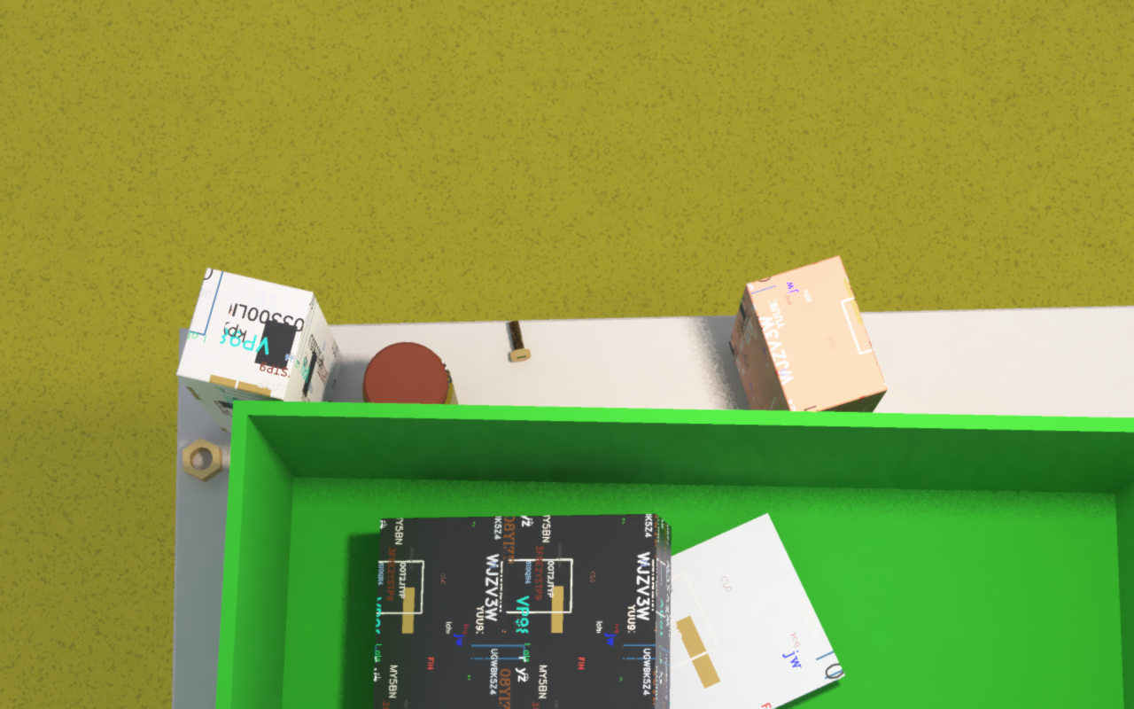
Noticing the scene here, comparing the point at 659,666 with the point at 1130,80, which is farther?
the point at 1130,80

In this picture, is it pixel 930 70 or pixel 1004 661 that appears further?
pixel 930 70

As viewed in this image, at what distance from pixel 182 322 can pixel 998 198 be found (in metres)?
0.989

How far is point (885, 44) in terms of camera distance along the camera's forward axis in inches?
101.78

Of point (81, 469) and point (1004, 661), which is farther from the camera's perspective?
point (81, 469)

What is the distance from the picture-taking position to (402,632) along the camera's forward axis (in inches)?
55.75

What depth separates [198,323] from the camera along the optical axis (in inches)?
52.77

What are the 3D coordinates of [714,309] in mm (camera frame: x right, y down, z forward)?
(175, -53, 2509)

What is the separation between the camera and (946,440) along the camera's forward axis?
1.321 meters

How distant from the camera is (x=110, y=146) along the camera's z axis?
2559mm

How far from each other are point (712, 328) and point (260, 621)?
39.5cm

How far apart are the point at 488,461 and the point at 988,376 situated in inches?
14.65

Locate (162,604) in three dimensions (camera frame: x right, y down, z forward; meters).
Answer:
(-0.466, 0.288, 2.430)

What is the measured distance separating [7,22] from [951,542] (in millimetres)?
1565

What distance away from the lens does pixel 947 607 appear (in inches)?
58.06

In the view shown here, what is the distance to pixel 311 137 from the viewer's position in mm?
2561

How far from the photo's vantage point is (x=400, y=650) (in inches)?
55.65
